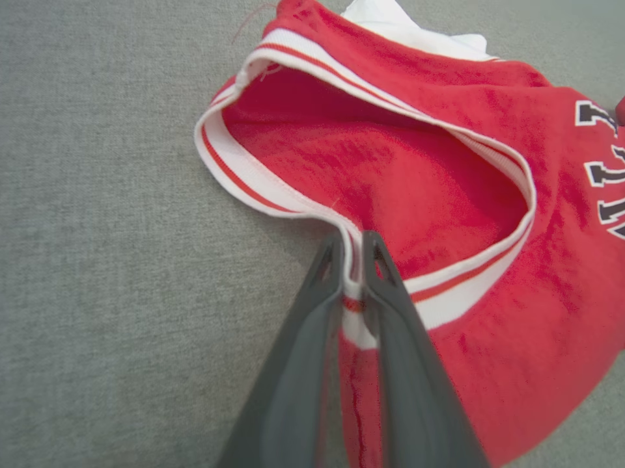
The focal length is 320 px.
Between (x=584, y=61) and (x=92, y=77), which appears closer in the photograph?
(x=92, y=77)

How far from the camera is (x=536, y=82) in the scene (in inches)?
6.40

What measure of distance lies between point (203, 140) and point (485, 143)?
124 mm

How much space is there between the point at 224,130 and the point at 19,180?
80 millimetres

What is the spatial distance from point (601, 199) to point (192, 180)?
19.5 cm

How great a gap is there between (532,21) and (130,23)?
0.379m

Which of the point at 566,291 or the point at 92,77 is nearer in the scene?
the point at 566,291

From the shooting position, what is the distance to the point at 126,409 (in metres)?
0.107

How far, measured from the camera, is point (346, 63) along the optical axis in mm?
135

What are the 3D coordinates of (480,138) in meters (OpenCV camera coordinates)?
(0.074, -0.042, 0.134)

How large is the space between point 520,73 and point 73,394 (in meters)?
0.244

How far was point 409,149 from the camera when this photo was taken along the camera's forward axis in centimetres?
13.9

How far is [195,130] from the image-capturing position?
138mm

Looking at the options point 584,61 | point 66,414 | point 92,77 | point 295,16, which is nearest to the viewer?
point 66,414

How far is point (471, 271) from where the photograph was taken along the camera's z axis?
4.64 inches

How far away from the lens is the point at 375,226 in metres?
0.128

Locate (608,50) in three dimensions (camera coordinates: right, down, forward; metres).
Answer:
(0.356, -0.222, 0.332)

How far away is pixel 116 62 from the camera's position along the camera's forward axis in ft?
0.529

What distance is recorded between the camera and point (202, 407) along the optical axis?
11.1 cm

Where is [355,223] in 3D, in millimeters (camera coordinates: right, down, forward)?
(18, -4, 132)

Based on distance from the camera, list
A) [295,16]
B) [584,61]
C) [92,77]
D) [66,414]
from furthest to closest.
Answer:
[584,61] → [92,77] → [295,16] → [66,414]

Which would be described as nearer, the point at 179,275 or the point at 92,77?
the point at 179,275

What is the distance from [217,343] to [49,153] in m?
0.104
